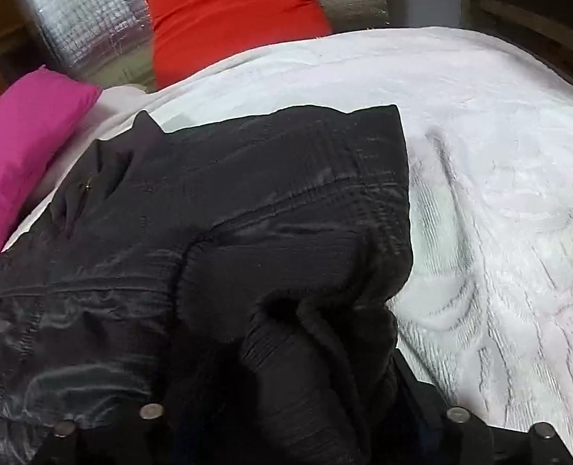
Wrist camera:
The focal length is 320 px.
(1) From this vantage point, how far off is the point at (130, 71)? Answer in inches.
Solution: Approximately 30.7 in.
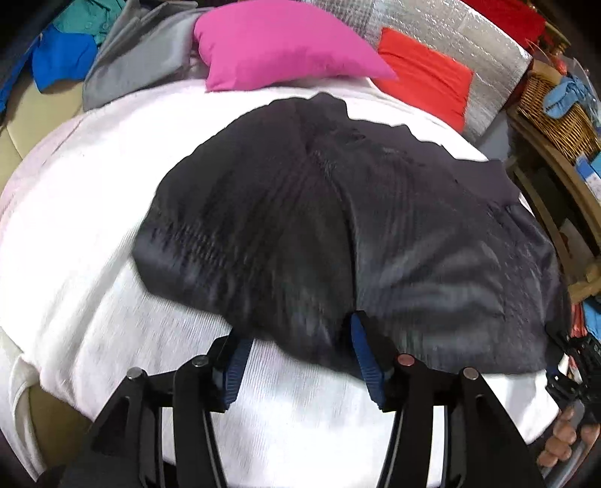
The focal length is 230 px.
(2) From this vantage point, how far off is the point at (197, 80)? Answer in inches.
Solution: Approximately 13.3 in.
